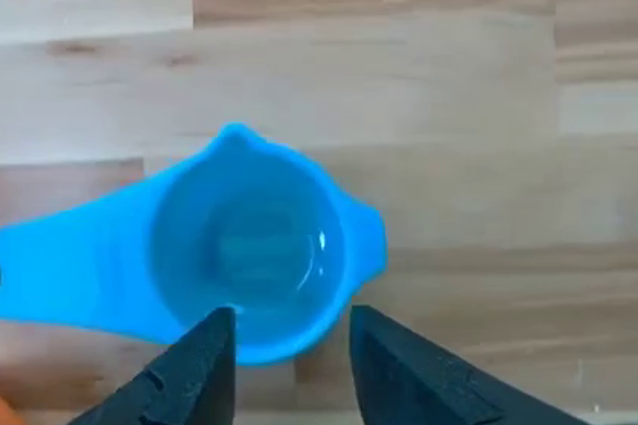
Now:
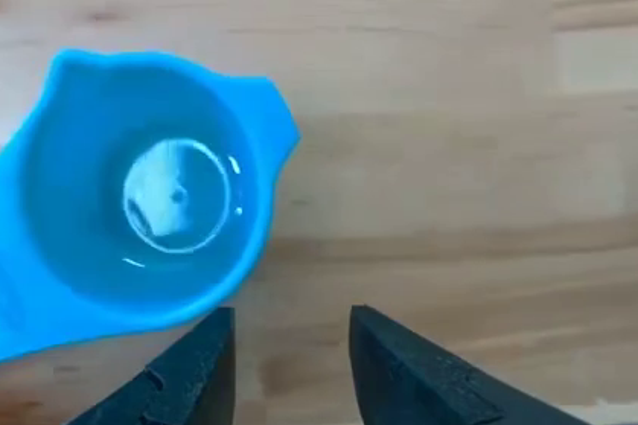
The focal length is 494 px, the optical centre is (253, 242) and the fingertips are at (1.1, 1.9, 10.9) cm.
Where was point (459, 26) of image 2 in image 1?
[474, 76]
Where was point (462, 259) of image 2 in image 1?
[472, 272]
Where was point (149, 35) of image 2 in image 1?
[214, 77]
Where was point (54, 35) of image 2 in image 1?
[138, 76]
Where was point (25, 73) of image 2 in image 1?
[113, 105]
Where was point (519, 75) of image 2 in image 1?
[526, 118]
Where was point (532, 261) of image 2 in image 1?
[536, 277]
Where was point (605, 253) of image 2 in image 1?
[602, 274]
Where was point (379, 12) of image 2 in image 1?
[407, 63]
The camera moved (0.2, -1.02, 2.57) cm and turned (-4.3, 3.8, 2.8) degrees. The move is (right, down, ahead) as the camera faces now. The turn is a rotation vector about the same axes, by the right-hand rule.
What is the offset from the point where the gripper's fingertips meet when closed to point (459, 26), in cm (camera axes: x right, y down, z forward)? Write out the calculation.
Same point in image 1: (474, 76)
Lens distortion: small
Corrected for the turn = (474, 76) rotated by (4.3, -3.8, -2.8) degrees = (432, 29)
Shift in x = 432 - 459 = -27 px
Pixels from centre = 432 - 253 = 179 px
Depth = (focal length × move right - pixels from centre × move ahead) / shift = (494 × 0.2 - 179 × 2.57) / (-27) = (98.8 - 460.03) / (-27) = -361.23 / (-27) = 13.4 cm
Right of the camera = (x - centre x) × depth / focal length = (459 - 253) × 13.4 / 494 = 5.6 cm
Down from the camera = (y - centre y) × depth / focal length = (26 - 242) × 13.4 / 494 = -5.9 cm
From the fingertips = (right, down, depth) - fingertips = (5.6, -5.9, 13.4) - (1.1, 1.9, 10.9) = (4.5, -7.8, 2.5) cm
Between the fingers? no
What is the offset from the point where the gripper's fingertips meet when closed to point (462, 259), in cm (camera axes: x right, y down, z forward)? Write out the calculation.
Same point in image 1: (472, 272)
Lens distortion: small
Corrected for the turn = (472, 272) rotated by (4.3, -3.8, -2.8) degrees = (434, 225)
Shift in y = 225 - 259 = -34 px
Pixels from centre = 225 - 242 = -17 px
Depth = (focal length × move down - pixels from centre × move ahead) / shift = (494 × (-1.02) - (-17) × 2.57) / (-34) = (-503.88 - (-43.69)) / (-34) = -460.19 / (-34) = 13.5 cm
Right of the camera = (x - centre x) × depth / focal length = (462 - 253) × 13.5 / 494 = 5.7 cm
Down from the camera = (y - centre y) × depth / focal length = (259 - 242) × 13.5 / 494 = 0.5 cm
From the fingertips = (right, down, depth) - fingertips = (5.7, 0.5, 13.5) - (1.1, 1.9, 10.9) = (4.6, -1.4, 2.6) cm
Between the fingers? no
